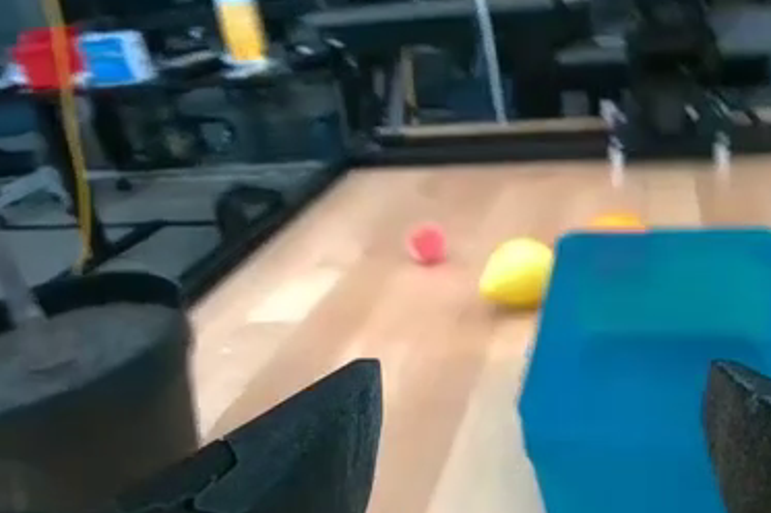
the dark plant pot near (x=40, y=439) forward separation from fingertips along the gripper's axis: 112 mm
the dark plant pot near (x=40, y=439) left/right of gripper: left
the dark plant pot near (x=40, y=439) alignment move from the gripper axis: 175 mm left / 85 mm down
